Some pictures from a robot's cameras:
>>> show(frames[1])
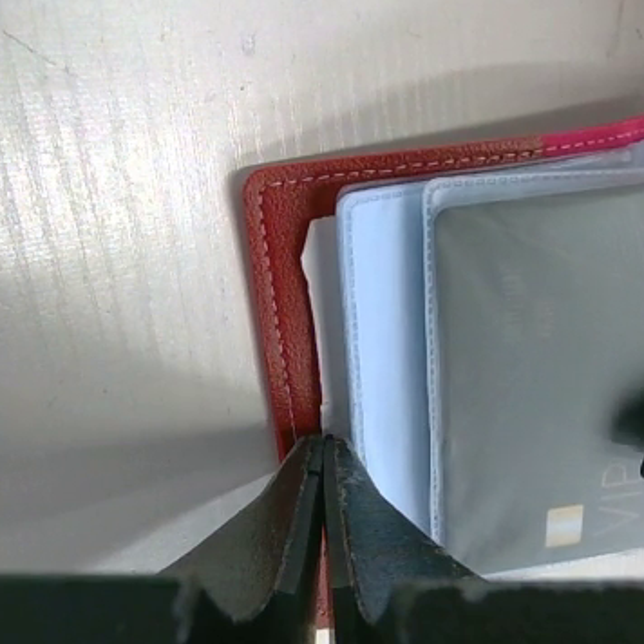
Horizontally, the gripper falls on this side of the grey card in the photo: left
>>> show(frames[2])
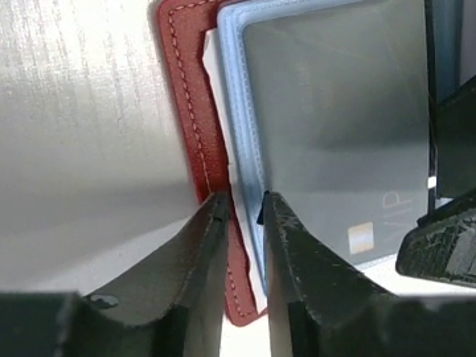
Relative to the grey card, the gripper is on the left.
